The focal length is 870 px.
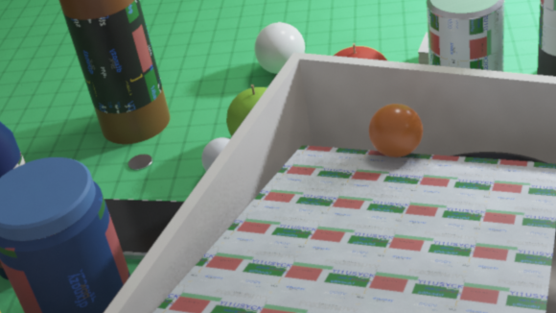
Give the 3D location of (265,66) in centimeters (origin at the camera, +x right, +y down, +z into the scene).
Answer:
(-1.4, -10.0, 96.4)

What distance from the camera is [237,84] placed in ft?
3.22

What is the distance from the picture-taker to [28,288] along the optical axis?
62.9 cm

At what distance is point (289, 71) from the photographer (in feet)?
2.48

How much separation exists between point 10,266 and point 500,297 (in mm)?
344

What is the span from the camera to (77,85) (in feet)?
3.38

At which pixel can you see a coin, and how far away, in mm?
[140,161], 885 mm

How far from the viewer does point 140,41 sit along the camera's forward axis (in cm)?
86.4

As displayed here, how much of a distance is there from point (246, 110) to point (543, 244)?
363 mm

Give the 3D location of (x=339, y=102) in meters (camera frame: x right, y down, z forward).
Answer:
(0.056, -0.049, 0.783)

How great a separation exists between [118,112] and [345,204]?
35.6 cm

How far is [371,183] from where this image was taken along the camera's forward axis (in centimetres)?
65.1

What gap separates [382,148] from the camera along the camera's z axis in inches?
26.91

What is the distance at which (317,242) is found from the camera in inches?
22.24

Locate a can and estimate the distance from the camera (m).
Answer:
(466, 26), 0.816 m

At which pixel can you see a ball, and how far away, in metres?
[395, 130], 0.673 metres

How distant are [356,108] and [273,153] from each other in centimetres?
9.0
